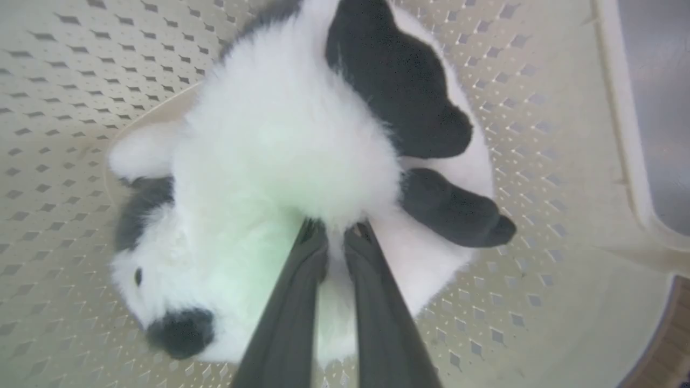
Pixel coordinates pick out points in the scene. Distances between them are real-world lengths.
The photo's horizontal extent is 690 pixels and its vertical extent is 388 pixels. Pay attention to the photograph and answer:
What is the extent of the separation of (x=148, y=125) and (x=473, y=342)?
253mm

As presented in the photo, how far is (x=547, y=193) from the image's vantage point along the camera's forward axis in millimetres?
126

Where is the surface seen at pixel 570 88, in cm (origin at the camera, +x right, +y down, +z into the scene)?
(9.0, -3.9, 9.9)

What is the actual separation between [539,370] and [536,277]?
4.2 cm

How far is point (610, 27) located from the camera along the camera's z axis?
0.08 metres

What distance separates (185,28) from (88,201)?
0.13 meters

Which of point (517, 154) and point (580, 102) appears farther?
point (517, 154)

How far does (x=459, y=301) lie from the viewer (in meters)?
0.16

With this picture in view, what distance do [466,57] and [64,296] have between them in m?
0.27

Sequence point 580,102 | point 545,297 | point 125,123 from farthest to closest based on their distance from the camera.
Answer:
point 125,123, point 545,297, point 580,102

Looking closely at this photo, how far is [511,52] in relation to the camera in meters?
0.12

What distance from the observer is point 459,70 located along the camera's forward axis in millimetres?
150

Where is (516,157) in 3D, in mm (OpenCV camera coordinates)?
(93, -17, 139)

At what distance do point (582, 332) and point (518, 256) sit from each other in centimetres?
4.6

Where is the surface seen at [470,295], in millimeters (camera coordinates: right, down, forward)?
(78, 65, 159)

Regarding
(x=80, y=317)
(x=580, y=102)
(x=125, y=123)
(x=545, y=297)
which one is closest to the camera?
(x=580, y=102)

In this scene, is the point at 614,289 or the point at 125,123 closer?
the point at 614,289

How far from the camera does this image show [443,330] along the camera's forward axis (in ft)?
0.50

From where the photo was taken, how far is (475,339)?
0.14 metres

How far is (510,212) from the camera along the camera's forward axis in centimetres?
15.3

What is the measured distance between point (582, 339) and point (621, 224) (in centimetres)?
5.0

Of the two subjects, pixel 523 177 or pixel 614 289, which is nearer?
pixel 614 289

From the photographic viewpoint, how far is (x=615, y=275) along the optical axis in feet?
0.33
